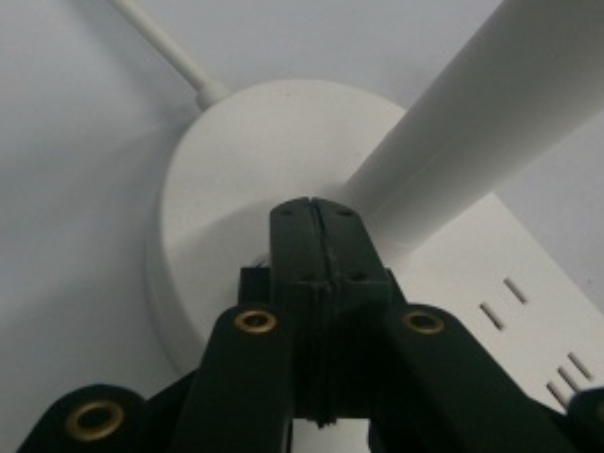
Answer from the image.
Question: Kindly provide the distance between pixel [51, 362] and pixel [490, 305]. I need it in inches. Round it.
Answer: 4in

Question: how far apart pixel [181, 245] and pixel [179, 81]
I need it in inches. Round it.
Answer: 3in

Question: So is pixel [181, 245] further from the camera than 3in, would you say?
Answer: yes

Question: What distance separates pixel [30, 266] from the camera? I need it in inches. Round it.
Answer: 5in

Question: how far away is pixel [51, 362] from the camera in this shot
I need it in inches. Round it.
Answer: 4in

